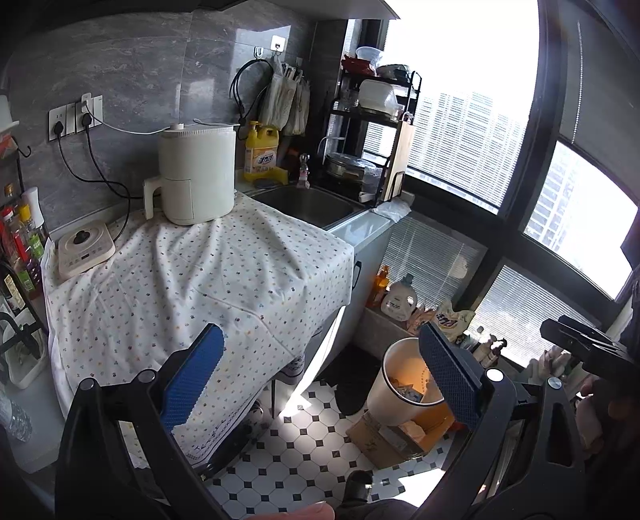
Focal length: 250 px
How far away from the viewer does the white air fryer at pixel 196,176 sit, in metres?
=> 0.522 metres
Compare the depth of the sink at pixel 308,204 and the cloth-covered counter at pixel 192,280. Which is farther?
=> the sink
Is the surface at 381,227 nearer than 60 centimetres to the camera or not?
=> no
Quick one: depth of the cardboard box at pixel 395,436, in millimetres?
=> 681 millimetres
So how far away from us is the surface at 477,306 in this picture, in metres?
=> 0.975 metres
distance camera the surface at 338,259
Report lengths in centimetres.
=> 58.0 centimetres
